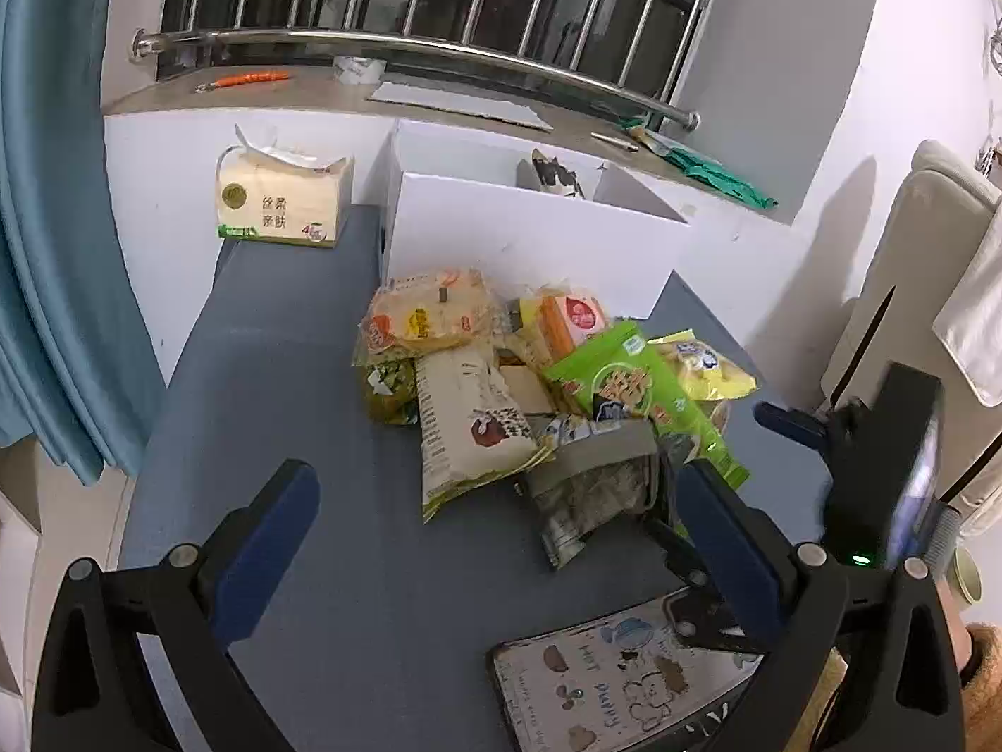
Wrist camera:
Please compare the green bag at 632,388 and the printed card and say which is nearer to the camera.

printed card

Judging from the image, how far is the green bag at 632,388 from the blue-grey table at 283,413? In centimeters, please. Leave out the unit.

22.3

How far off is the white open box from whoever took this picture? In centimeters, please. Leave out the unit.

35.3

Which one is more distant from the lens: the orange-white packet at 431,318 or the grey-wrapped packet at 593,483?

orange-white packet

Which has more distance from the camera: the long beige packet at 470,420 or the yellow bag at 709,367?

yellow bag

